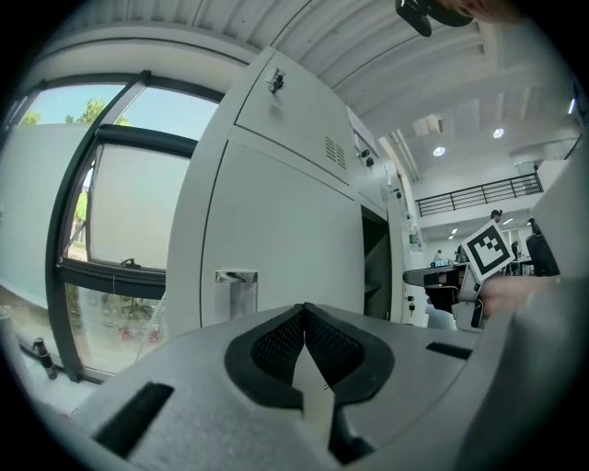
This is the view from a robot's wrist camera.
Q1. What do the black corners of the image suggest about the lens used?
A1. They suggest a very wide-angle fisheye lens, which leaves a dark, rounded border around the view.

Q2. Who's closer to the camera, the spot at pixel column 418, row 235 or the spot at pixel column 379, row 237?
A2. The spot at pixel column 379, row 237

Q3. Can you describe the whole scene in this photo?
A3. The view is from a gripper with black ridged fingers, facing a tall pale cabinet in a bright indoor space. Dark-framed windows stand on the left, and on the right there is an open room with a black-and-white square marker and a railed upper level. The ceiling above is white and ribbed.

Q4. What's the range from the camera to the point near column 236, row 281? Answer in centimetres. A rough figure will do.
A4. 13 cm

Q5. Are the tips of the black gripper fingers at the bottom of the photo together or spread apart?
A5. The tips of the gripper fingers are together.

